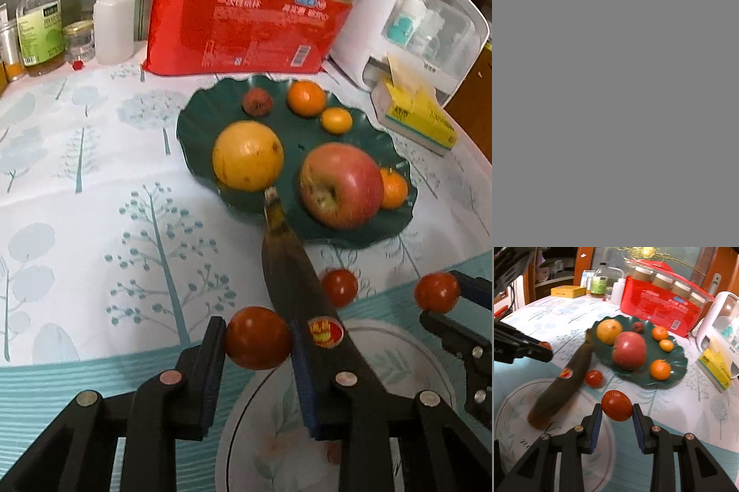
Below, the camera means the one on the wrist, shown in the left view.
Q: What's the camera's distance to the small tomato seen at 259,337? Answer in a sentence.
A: The camera is 0.104 m from the small tomato seen at 259,337.
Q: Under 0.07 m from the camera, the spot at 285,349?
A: no
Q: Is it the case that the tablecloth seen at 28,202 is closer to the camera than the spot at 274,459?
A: no
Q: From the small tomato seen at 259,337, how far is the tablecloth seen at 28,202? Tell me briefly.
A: roughly 0.215 m
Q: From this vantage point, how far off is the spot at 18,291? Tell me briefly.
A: About 0.146 m from the camera.
